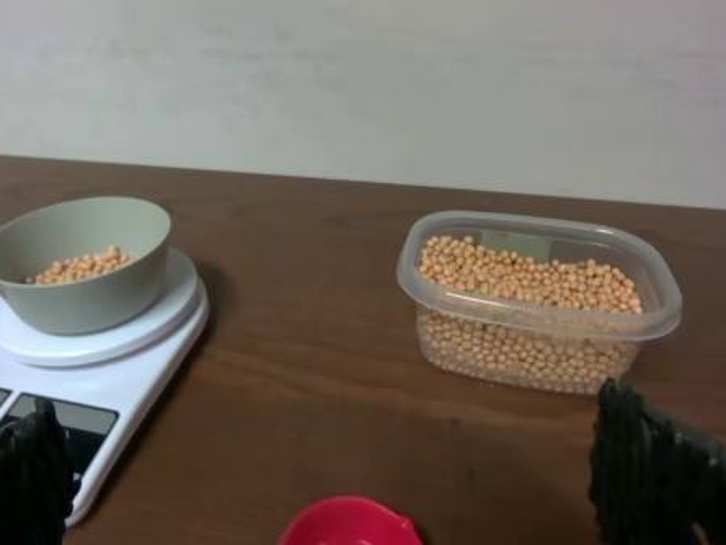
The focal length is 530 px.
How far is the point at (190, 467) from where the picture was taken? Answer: 28.7 cm
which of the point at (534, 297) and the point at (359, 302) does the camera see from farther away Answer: The point at (359, 302)
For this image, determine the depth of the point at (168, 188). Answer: 60.2 cm
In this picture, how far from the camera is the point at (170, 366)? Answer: 32.8 cm
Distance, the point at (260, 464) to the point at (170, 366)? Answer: 8.9 cm
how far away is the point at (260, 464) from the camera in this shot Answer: 29.0 cm
